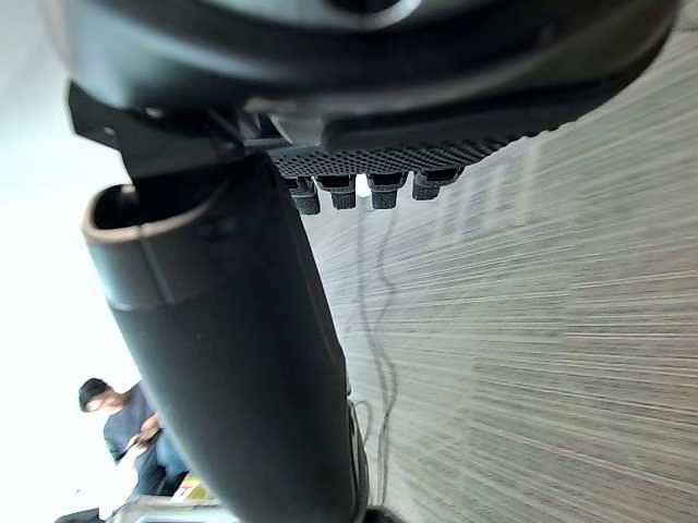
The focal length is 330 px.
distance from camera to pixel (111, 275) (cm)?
Roughly 4.7 cm
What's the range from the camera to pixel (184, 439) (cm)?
Roughly 6.1 cm
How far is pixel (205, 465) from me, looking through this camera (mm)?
Roughly 62 mm
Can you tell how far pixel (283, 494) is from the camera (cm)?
Roughly 7.1 cm
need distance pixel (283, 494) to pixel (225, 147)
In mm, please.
Roughly 70 mm
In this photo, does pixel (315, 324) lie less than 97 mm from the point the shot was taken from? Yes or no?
Yes
